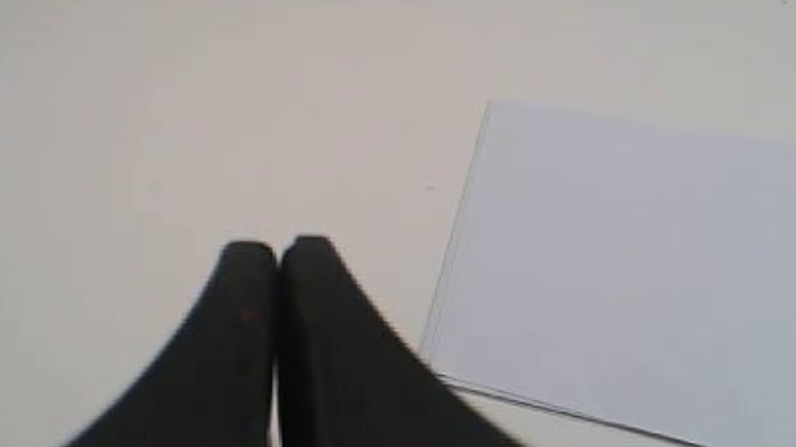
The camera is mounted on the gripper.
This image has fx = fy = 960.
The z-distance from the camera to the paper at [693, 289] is 418 millimeters.
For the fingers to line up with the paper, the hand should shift 180 millimeters right.
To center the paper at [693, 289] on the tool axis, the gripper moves 180 millimeters right and 155 millimeters down.
